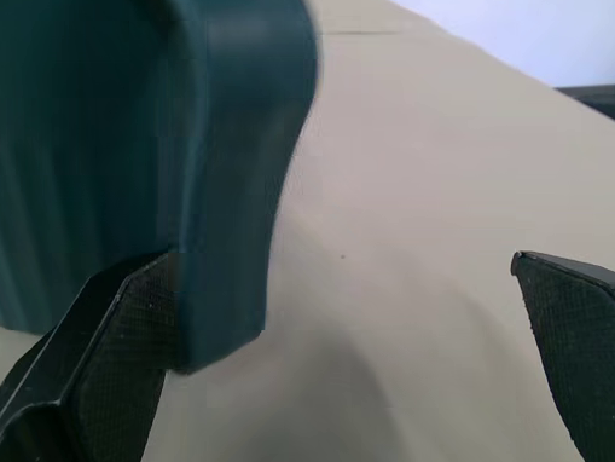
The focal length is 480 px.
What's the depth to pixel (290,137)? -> The z-distance from the camera to pixel (290,137) is 77 millimeters.
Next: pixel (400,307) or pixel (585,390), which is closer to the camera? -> Between pixel (400,307) and pixel (585,390), the one closer to the camera is pixel (585,390).
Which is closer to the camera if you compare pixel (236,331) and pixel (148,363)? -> In the depth comparison of pixel (236,331) and pixel (148,363), the closer one is pixel (148,363).
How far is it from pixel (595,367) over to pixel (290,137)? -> Going straight from pixel (595,367) to pixel (290,137) covers 59 millimeters.
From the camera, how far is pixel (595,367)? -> In camera coordinates, pixel (595,367) has a depth of 75 millimeters.
